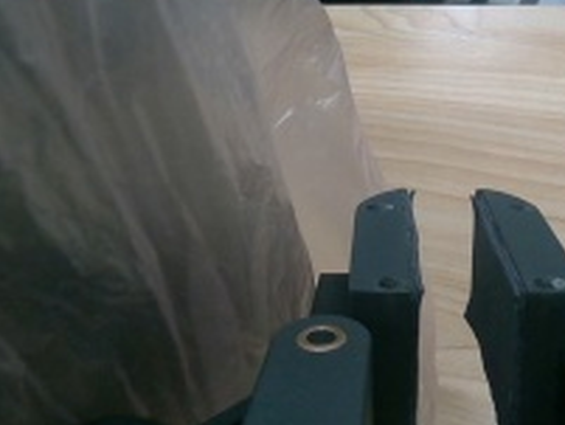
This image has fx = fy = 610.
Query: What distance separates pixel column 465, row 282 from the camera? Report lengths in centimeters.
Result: about 18.7 centimeters
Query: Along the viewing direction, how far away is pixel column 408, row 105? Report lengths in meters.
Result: about 0.263 meters
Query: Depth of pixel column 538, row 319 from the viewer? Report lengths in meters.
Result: about 0.069 meters
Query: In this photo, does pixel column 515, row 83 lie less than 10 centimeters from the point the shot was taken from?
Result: no
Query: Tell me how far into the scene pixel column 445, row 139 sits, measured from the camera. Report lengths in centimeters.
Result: about 23.9 centimeters
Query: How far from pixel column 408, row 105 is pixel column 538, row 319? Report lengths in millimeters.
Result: about 204 millimeters
